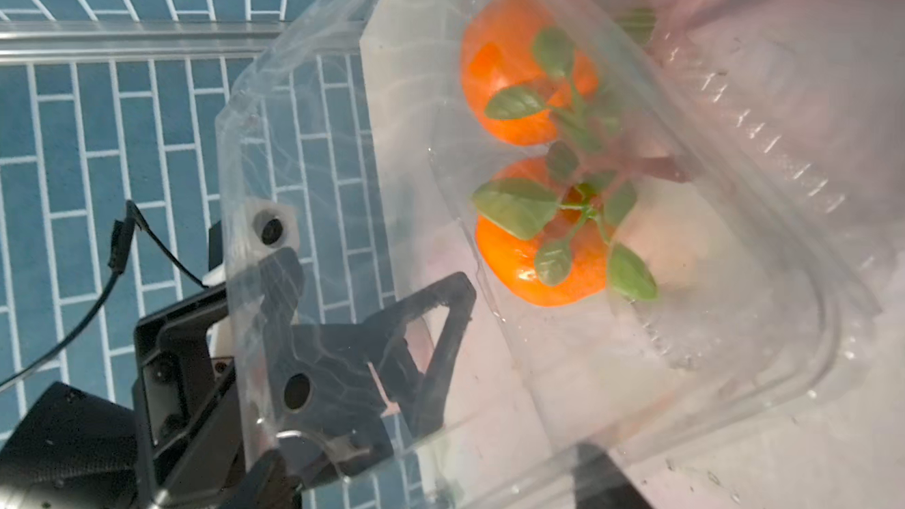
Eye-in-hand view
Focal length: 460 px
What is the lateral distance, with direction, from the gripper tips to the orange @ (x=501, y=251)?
Right by 3 cm

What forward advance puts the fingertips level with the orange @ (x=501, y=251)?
9 cm

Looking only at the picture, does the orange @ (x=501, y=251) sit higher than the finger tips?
Yes

